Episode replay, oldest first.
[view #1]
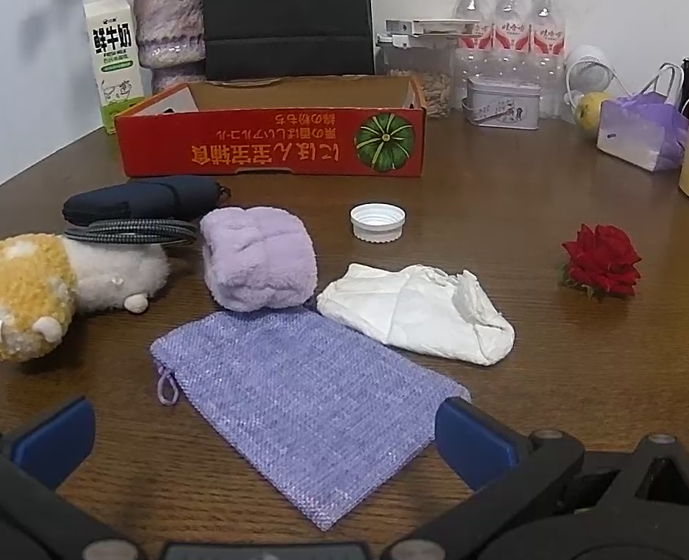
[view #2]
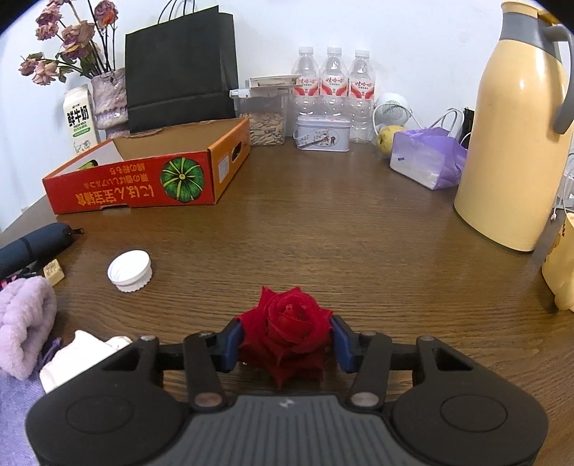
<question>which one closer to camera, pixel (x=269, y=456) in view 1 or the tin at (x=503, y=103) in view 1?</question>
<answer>Pixel (x=269, y=456) in view 1.</answer>
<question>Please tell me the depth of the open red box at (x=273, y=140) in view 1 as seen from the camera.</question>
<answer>0.504 m.</answer>
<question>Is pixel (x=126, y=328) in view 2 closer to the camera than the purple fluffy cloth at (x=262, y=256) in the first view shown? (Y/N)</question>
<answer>Y.</answer>
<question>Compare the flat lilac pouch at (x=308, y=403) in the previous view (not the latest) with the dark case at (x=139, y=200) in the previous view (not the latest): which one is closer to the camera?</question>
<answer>The flat lilac pouch.</answer>
